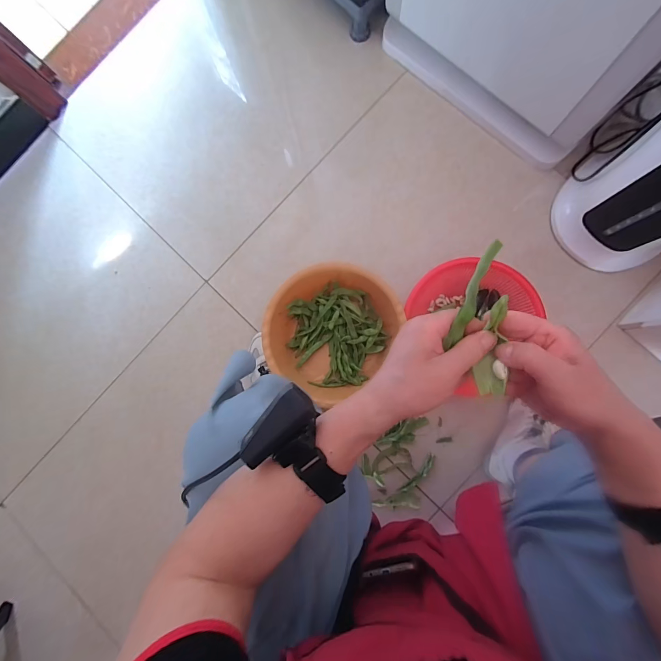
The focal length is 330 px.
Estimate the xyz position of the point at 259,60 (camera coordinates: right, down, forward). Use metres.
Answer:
(-0.185, -0.706, 0.852)

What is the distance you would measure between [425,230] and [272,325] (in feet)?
1.43

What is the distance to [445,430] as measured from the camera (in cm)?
76.1

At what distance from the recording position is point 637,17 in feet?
1.55

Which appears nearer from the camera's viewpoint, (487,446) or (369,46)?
(487,446)

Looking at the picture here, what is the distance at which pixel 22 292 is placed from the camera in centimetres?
83.7

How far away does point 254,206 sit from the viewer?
2.756ft

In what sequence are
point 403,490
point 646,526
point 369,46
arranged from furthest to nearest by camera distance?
point 369,46 → point 403,490 → point 646,526

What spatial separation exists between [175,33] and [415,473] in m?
1.26

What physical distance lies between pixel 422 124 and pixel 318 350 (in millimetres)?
640

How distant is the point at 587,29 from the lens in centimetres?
53.7

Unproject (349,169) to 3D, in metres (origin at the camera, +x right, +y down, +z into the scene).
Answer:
(0.047, -0.398, 0.806)

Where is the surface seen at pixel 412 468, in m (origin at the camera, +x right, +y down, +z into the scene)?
(0.184, 0.310, 0.733)

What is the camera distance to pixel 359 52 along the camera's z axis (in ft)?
2.73

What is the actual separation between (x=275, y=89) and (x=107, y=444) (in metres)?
0.98

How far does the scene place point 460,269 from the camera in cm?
76.3

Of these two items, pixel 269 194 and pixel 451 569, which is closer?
pixel 451 569

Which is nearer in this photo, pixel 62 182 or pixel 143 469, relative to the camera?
pixel 143 469

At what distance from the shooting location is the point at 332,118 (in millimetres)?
842

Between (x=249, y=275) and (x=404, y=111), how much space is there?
0.58m

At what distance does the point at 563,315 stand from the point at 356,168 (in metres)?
0.61

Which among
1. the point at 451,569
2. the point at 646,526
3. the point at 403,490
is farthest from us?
the point at 403,490

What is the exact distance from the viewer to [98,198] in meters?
0.86
